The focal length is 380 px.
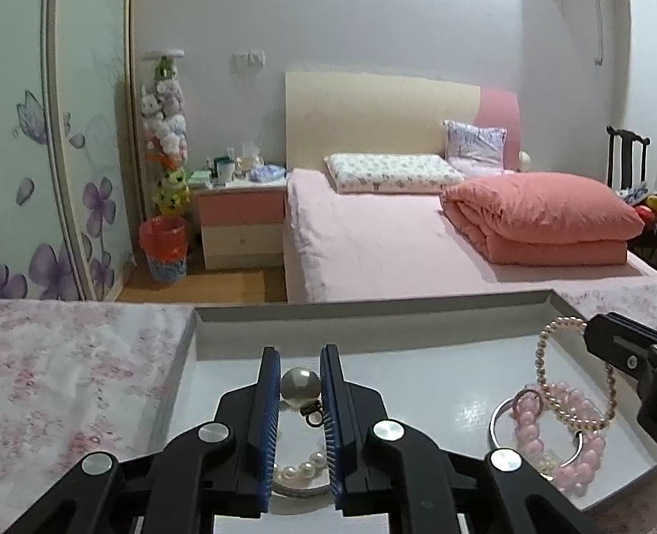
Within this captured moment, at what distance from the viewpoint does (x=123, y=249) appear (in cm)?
181.2

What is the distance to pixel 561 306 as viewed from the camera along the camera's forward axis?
1.005 feet

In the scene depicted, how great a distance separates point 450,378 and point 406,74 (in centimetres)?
214.4

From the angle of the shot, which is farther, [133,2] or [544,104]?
[544,104]

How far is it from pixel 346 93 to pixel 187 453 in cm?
213.4

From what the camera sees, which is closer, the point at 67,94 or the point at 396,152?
the point at 67,94

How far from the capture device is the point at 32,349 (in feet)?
0.83

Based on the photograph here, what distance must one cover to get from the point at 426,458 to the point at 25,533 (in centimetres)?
7.7

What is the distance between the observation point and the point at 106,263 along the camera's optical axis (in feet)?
5.24

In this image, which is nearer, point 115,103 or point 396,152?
point 115,103

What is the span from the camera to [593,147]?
92.42 inches

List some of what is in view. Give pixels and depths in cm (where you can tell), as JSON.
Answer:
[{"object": "pink bed", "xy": [425, 244], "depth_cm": 126.8}, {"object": "silver bangle", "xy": [502, 421]}, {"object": "small-bead pearl bracelet", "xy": [552, 356]}, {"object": "shallow white tray", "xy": [363, 315], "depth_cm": 29.9}, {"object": "large pearl pendant", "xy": [299, 385], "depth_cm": 12.0}]

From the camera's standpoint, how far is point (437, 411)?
23.5 cm

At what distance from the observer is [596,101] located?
86.74 inches

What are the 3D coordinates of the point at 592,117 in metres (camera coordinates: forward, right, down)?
(2.248, 2.044, -1.118)

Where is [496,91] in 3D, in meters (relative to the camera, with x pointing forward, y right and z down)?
(2.043, 1.063, -1.080)

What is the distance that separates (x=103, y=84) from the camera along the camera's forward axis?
4.771 ft

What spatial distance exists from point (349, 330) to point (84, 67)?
5.520 ft
